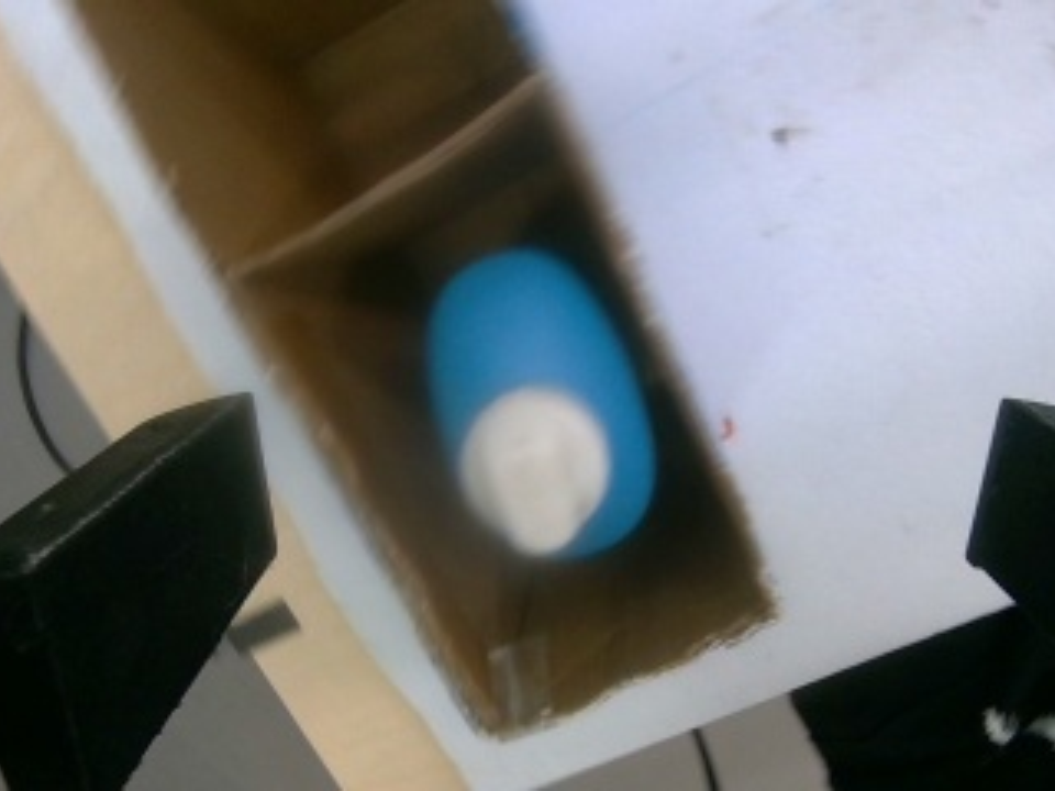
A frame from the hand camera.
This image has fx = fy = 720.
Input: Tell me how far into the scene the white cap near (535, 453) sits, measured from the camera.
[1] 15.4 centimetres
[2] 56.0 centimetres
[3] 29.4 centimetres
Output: [1] 15.4 centimetres
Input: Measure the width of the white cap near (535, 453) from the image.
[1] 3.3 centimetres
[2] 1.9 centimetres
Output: [1] 3.3 centimetres
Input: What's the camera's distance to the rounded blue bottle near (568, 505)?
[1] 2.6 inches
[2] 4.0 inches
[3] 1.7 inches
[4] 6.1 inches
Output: [4] 6.1 inches
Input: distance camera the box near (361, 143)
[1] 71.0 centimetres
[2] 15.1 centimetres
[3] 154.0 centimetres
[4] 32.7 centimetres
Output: [4] 32.7 centimetres
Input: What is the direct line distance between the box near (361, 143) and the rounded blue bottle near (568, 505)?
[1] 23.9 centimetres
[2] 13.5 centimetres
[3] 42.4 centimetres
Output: [1] 23.9 centimetres
